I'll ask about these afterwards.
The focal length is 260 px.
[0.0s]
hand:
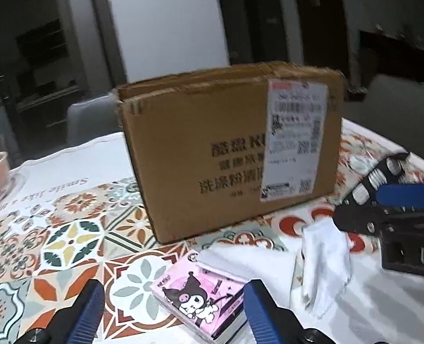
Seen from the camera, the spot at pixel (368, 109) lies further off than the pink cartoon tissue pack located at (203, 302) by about 42.0 cm.
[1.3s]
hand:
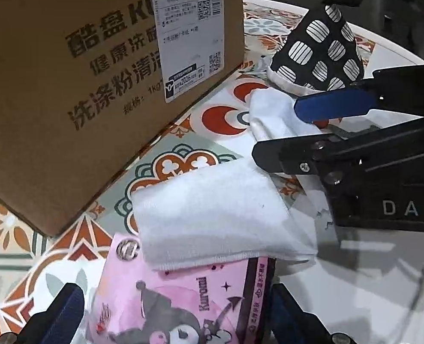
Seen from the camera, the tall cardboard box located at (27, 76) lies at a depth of 8.3 cm.
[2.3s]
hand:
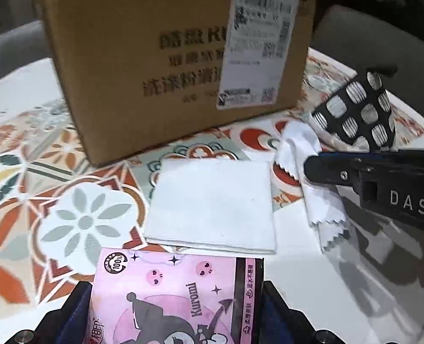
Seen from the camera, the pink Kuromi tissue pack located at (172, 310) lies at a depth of 8.9 cm.
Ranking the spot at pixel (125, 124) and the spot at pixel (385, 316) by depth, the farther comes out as the spot at pixel (125, 124).
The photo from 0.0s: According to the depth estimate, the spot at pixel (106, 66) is 135.3 cm from the camera.
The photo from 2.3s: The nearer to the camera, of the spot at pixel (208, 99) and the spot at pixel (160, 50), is the spot at pixel (160, 50).
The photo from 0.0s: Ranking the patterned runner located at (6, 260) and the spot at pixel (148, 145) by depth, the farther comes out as the patterned runner located at (6, 260).
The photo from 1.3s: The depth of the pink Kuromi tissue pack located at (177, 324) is 8.4 cm.
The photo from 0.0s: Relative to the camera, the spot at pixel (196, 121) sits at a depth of 21.5 cm.
